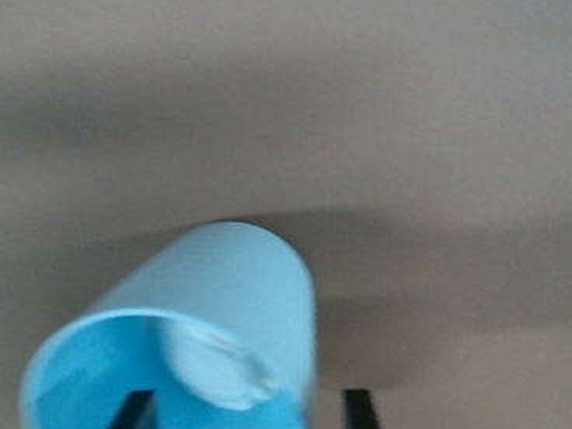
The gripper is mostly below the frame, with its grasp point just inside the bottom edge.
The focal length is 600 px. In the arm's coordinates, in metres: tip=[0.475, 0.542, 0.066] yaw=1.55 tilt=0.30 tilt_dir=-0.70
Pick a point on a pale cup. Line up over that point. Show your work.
Pale cup: pixel (185, 418)
Going straight down, the gripper lands at: (269, 360)
Gap right in the image ≈ -0.025 m
Gap up in the image ≈ -0.019 m
Image right, in the arm's axes = (cos(yaw), sin(yaw)) = (cos(1.55), sin(1.55)) = (0.021, 1.000)
Image up, in the arm's axes = (-sin(yaw), cos(yaw)) = (-1.000, 0.021)
Move = gap right × image right + gap up × image up = -0.025 × (0.021, 1.000) + (-0.019) × (-1.000, 0.021) = (0.018, -0.025) m
Target = tip + move = (0.475, 0.542) + (0.018, -0.025) = (0.493, 0.517) m
Distance to move = √(0.018² + (-0.025)²) = 0.031 m
Already lined up (within 0.02 m)? 0.031 ≥ 0.02, so no
